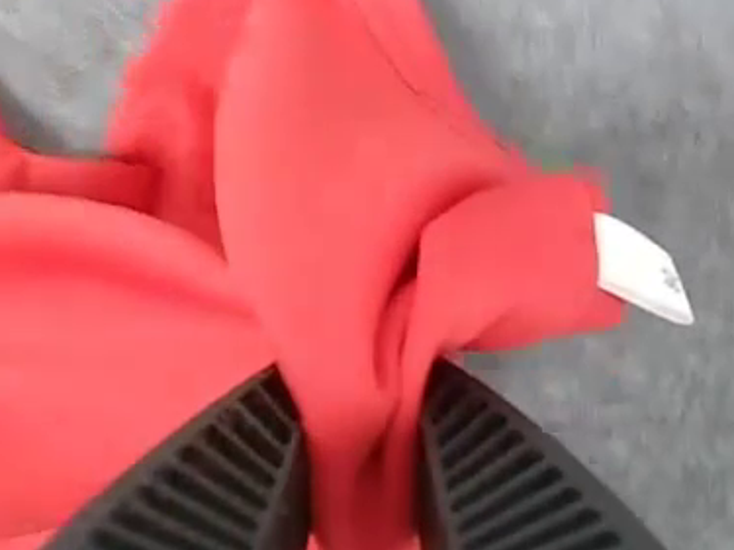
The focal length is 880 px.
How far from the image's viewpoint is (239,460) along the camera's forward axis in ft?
0.354

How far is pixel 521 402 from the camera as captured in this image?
0.302 m

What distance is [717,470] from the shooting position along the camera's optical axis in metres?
0.309

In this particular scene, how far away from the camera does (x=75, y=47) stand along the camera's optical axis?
0.290m

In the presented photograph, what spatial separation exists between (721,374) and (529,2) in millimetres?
150

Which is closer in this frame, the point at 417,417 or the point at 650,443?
the point at 417,417

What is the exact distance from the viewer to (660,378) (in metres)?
0.308

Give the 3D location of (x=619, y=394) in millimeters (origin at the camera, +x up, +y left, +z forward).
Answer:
(-42, -88, 306)

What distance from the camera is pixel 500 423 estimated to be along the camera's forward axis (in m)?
0.114

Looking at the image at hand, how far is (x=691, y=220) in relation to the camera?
31.2 centimetres

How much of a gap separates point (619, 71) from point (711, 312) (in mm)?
93

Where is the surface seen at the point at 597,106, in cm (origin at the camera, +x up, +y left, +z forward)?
(6.1, -8.3, 31.0)

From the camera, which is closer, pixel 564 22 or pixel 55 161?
pixel 55 161

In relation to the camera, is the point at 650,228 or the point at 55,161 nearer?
the point at 55,161

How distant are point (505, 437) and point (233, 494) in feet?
0.108

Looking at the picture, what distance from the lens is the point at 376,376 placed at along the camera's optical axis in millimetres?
130

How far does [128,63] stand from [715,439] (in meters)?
0.239

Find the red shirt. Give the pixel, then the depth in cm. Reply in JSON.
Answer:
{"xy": [28, 333], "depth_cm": 24.1}
